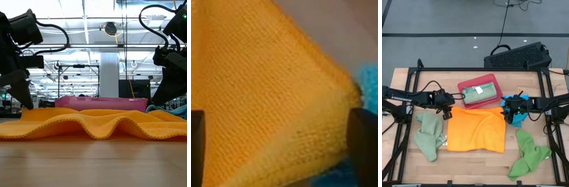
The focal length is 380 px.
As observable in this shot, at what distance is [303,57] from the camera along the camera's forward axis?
161mm

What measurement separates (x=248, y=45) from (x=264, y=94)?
2.4 cm

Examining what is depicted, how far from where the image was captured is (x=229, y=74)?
16.3 cm

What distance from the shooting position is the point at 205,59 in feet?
0.534

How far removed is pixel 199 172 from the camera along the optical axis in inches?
3.78

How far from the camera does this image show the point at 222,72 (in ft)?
0.536

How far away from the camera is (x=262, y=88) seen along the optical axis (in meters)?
0.161

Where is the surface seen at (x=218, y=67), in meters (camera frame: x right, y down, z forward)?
(-0.029, -0.011, 0.164)

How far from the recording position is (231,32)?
16.8 cm

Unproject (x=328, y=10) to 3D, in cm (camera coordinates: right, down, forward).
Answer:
(2.0, -3.9, 17.8)

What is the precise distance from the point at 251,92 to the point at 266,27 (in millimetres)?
30

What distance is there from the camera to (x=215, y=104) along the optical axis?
0.160 meters

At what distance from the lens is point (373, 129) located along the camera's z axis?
0.093m

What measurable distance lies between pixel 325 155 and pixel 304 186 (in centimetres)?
3.5

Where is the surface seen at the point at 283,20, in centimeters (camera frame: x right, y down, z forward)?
(-0.1, -3.3, 17.1)
